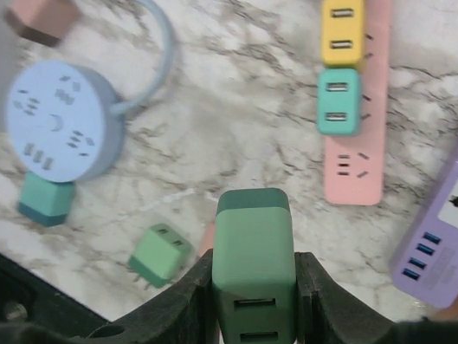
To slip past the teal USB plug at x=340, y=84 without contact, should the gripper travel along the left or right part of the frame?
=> Left
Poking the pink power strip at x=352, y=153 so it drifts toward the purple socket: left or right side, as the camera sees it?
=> Left
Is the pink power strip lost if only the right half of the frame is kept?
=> No
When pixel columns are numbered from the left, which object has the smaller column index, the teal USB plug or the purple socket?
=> The teal USB plug
